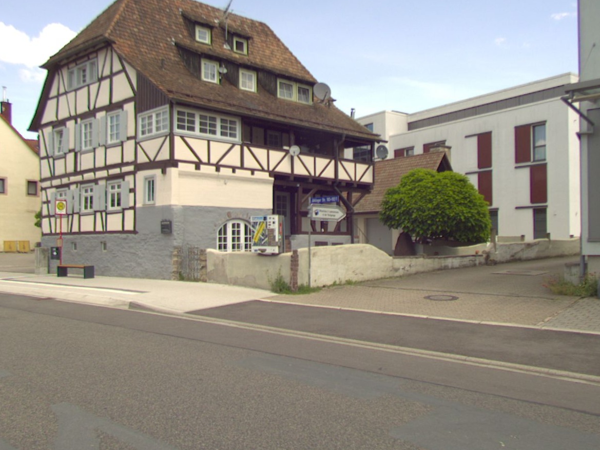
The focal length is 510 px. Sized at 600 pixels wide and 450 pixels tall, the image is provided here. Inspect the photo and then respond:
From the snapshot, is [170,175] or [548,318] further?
[170,175]

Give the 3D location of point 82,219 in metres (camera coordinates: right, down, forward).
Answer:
(-8.84, -0.21, 20.54)

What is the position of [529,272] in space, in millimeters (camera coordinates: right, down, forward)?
(7201, 1457, 16334)

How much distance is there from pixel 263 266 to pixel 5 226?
36.0m

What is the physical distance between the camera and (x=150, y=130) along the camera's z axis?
59.7 feet

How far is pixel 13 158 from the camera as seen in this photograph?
42446 mm

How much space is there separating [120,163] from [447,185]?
514 inches

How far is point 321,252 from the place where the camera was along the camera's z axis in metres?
22.1

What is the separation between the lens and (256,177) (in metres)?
19.6

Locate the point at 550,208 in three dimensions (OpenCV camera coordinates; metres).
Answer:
(17.39, -1.13, 36.25)

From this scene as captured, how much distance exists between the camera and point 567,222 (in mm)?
35412

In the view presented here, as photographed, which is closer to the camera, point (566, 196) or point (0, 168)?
point (566, 196)

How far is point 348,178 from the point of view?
75.8 ft

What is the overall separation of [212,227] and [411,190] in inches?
348

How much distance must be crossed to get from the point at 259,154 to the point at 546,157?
25279 millimetres

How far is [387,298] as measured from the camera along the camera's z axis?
12153mm

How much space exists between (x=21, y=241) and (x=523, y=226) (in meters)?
40.1

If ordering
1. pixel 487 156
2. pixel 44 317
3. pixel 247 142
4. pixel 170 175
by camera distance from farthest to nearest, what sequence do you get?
pixel 487 156 → pixel 247 142 → pixel 170 175 → pixel 44 317

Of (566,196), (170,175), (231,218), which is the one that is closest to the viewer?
(170,175)

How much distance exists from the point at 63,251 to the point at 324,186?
37.7 feet

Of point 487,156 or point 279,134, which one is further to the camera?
point 487,156

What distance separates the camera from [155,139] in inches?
693

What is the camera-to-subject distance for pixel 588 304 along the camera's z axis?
10638 millimetres
